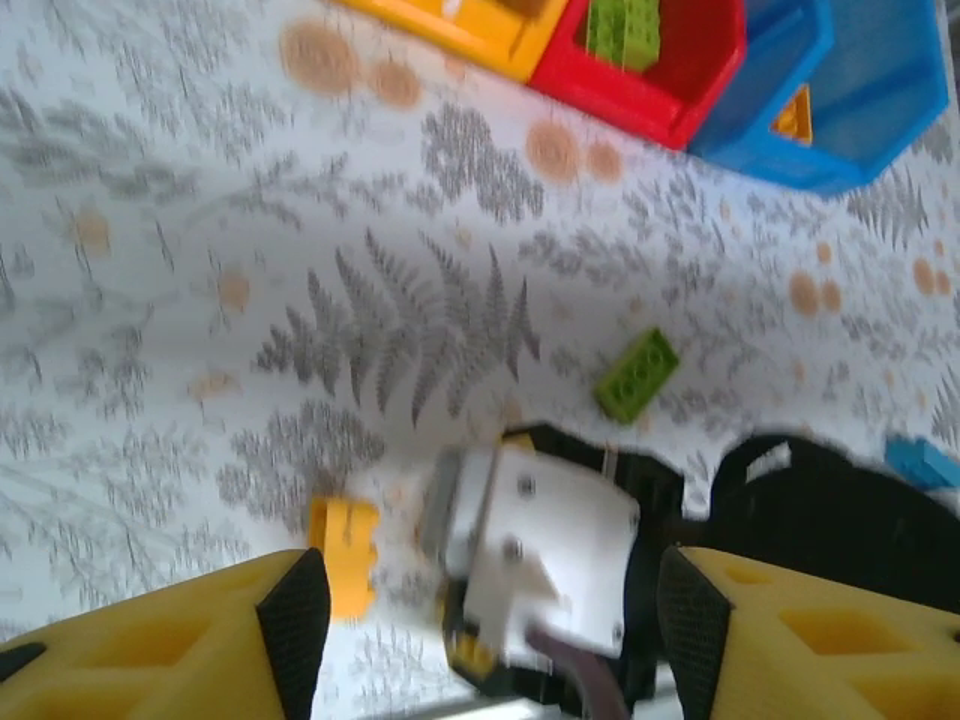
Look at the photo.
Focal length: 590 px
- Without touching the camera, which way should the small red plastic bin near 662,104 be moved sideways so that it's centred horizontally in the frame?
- Left.
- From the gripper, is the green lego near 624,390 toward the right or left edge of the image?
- Right.
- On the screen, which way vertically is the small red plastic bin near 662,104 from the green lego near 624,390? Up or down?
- Up.
